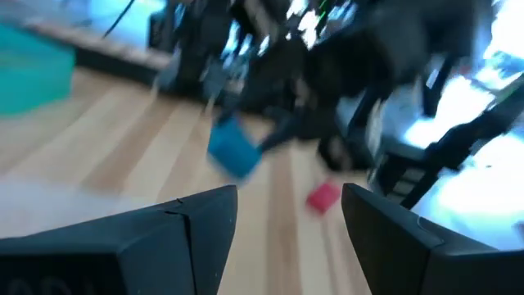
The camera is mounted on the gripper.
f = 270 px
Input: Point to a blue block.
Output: 235,147
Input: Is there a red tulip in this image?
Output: No
